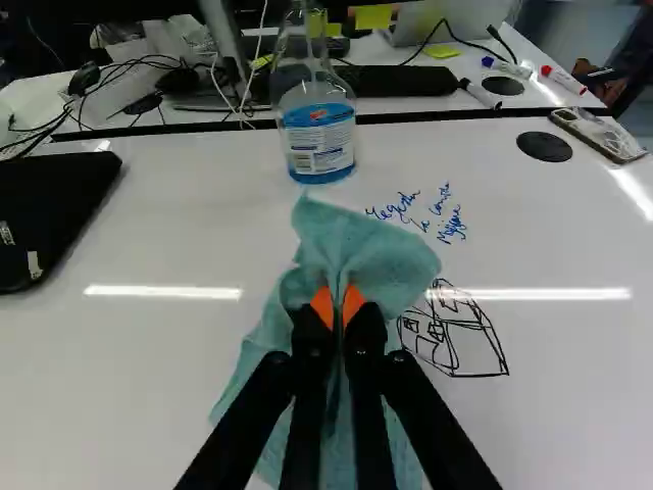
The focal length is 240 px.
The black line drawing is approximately 10.2 centimetres in width.
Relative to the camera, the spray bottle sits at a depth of 33.7 centimetres.
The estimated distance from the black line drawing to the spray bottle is 30.8 centimetres.
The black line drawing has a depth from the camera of 25.0 centimetres.
